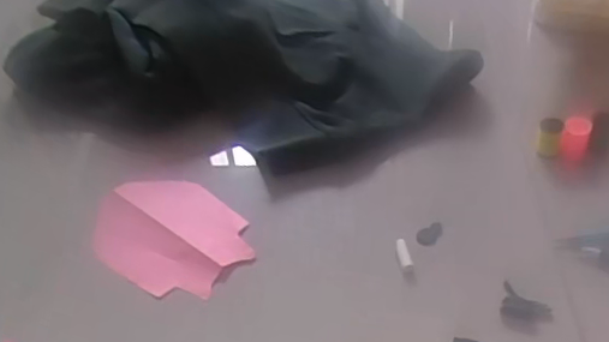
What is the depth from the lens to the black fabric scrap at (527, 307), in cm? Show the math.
Opposite edges: (503, 286), (552, 315)
Actual size across the view ≈ 4.3 cm
Apparent size = √((552 - 503)² + (315 - 286)²) = 57 px
Focal length ≈ 690 px
Depth = focal length × actual size / apparent size = 690 × 4.3 / 57 = 52.1 cm
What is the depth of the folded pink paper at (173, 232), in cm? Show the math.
Opposite edges: (94, 250), (253, 250)
Actual size across the view ≈ 13.2 cm
Apparent size = 253 - 94 = 159 px
Depth = focal length × actual size / apparent size = 690 × 13.2 / 159 = 57.3 cm
